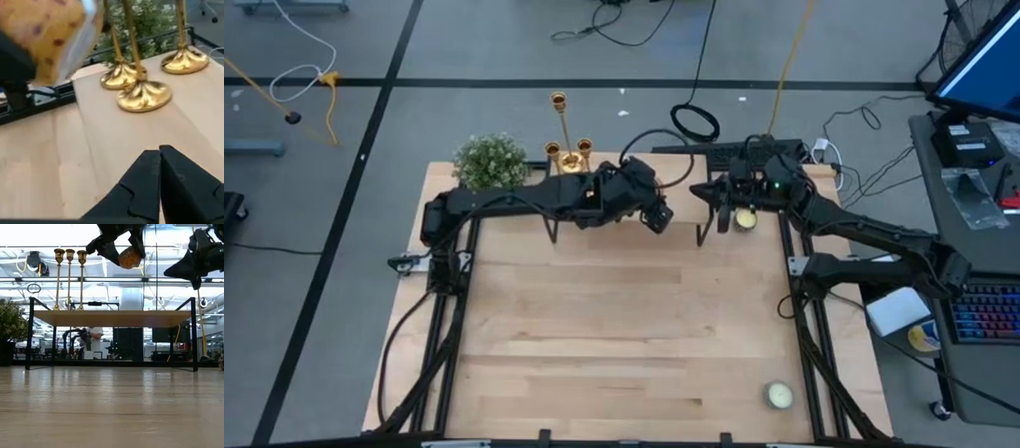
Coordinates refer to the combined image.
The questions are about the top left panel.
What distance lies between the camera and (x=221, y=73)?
1.225 feet

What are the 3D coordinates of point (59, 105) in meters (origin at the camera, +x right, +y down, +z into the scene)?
(-0.122, -0.015, 0.703)

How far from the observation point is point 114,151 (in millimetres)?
290

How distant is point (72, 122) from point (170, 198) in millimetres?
558

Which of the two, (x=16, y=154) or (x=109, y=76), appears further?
(x=16, y=154)

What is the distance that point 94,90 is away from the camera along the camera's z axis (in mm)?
409

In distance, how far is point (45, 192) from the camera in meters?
0.48

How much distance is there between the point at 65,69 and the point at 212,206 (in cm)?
11.3

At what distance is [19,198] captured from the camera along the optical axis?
1.576 ft

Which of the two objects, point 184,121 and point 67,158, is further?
point 67,158

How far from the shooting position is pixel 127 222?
0.04 m

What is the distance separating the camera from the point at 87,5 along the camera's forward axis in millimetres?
147

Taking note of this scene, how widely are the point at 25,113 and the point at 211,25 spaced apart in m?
3.24

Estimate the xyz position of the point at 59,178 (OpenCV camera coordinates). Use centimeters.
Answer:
(-8.5, 11.0, 49.5)

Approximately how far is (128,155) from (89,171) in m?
0.23

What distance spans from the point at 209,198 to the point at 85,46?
114 mm

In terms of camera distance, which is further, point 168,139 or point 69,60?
point 168,139

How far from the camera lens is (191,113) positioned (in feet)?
1.02

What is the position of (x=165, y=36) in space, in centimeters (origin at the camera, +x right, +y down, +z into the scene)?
(9.8, -13.7, 53.3)

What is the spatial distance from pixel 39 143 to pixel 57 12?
48.6cm

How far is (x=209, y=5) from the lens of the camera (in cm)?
373.1

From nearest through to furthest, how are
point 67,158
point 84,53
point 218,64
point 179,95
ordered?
point 84,53 < point 179,95 < point 218,64 < point 67,158

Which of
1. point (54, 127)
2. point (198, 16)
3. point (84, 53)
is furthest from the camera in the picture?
point (198, 16)
